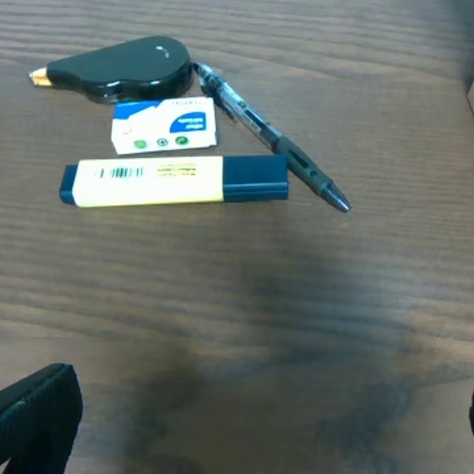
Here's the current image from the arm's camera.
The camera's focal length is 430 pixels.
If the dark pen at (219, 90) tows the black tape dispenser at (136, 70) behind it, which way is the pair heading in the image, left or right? right
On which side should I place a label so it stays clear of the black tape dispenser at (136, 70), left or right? right
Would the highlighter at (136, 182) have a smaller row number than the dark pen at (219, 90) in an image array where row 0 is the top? no
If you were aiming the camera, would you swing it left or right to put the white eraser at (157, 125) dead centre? left
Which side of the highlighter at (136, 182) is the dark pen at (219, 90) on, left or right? right
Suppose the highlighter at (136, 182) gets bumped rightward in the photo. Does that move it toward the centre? yes
